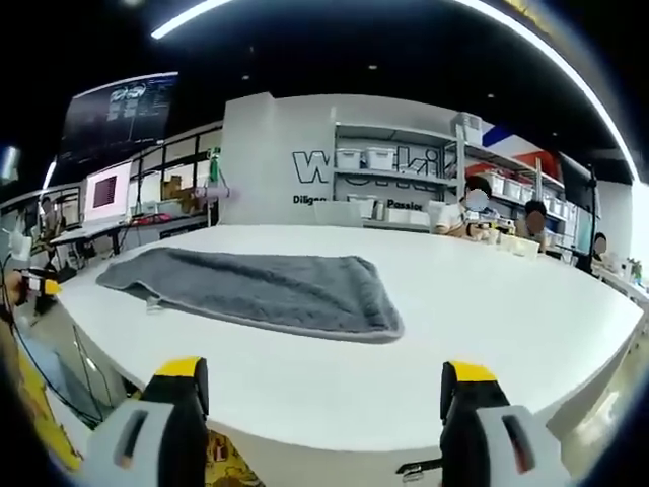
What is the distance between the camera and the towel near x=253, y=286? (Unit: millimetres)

346

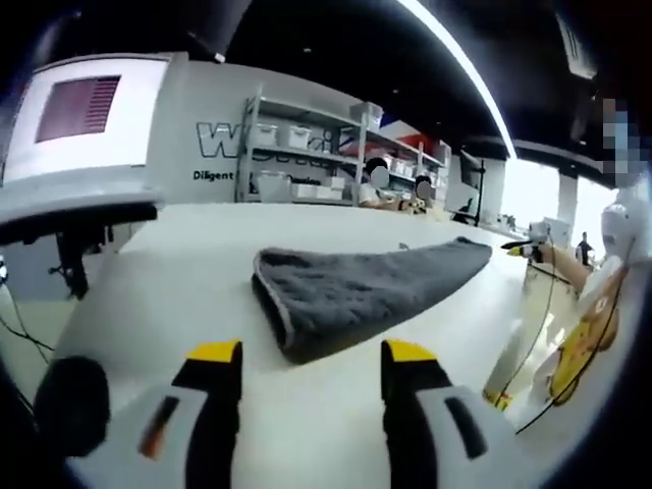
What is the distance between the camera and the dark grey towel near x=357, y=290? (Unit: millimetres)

227

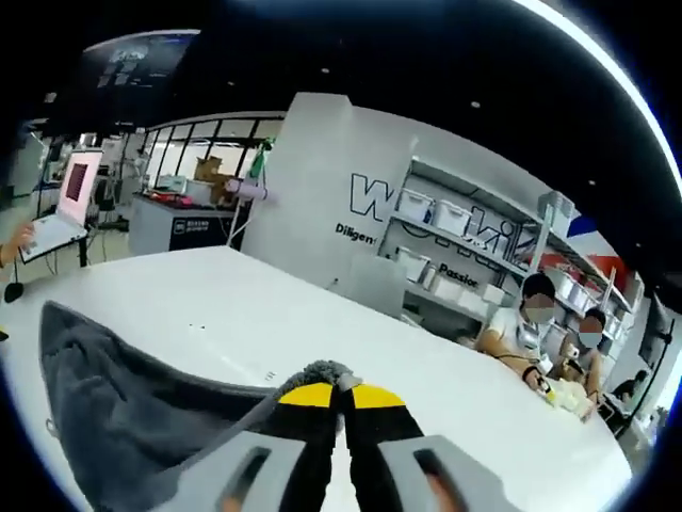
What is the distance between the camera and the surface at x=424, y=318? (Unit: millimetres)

2392

